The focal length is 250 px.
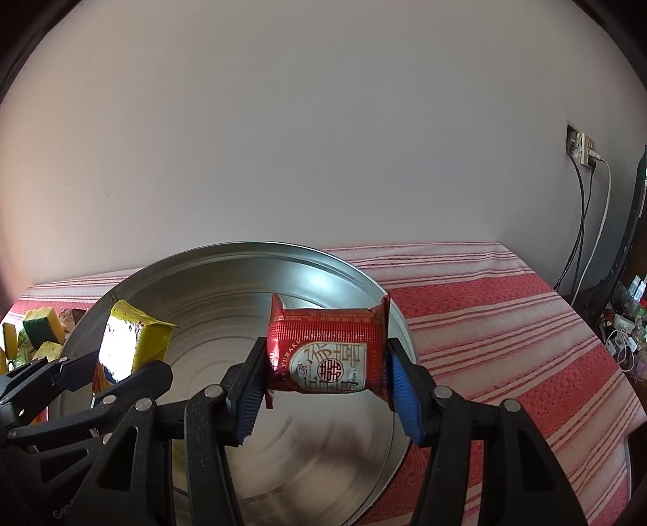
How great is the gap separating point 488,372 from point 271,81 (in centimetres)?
39.4

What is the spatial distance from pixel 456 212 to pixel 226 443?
42.3 centimetres

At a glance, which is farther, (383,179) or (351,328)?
(383,179)

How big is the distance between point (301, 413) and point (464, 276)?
27.0 centimetres

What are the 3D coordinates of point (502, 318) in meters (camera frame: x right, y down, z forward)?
(0.200, 0.046, 0.229)

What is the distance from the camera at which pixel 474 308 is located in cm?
24.7

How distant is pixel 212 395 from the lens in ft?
0.238

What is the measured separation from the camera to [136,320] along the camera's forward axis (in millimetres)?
107

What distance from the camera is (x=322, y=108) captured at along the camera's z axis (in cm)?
26.2

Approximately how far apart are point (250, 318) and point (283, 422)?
11.5cm

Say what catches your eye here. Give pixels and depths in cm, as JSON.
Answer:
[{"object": "red snack packet", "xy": [328, 352], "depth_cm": 9.9}]

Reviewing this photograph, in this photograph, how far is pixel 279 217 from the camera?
0.338 m

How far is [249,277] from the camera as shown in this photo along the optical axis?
25.5cm

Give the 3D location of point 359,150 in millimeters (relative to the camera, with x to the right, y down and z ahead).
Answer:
(45, -169, 298)

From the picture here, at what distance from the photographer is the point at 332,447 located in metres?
0.136

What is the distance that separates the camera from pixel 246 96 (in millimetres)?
240

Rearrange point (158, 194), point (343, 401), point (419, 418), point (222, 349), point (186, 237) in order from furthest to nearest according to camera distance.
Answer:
point (186, 237), point (158, 194), point (222, 349), point (343, 401), point (419, 418)

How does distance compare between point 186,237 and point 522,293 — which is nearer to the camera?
point 522,293
